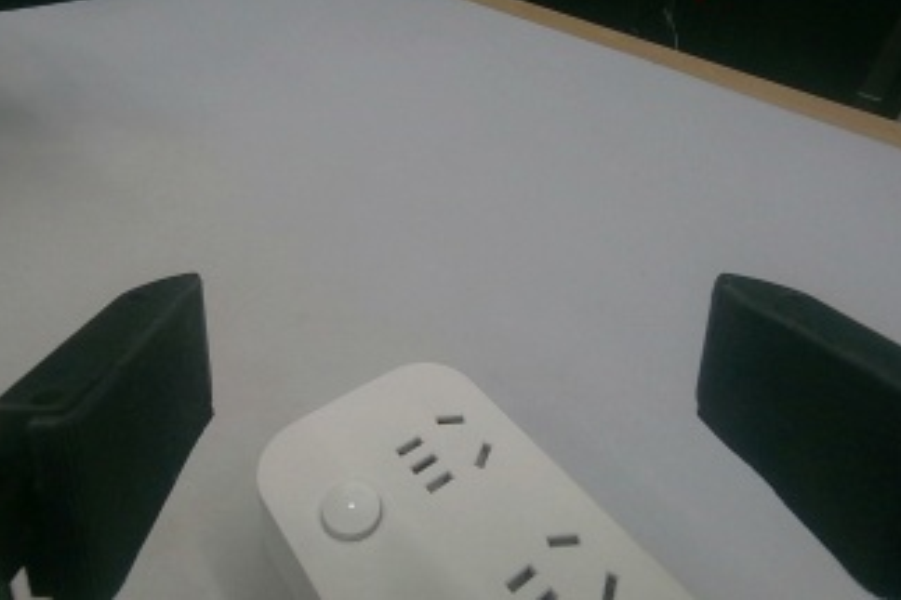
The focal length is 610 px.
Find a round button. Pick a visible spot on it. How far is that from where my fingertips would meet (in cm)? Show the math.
Where the fingertips would meet: pixel (434, 311), depth ≈ 11.2 cm
Round button: pixel (352, 509), depth ≈ 14.6 cm
Forward = object depth - fingertip depth = 14.6 - 11.2 = 3.4 cm
Right of the fingertips ≈ -1.7 cm
Down from the fingertips ≈ 5.0 cm
Distance = √(forward² + right² + down²) = √(3.4² + (-1.7)² + 5.0²) = 6.3 cm
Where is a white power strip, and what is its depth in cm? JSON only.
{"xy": [425, 509], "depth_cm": 14.8}
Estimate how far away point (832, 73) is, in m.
1.595
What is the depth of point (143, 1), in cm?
53.9
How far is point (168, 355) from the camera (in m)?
0.080
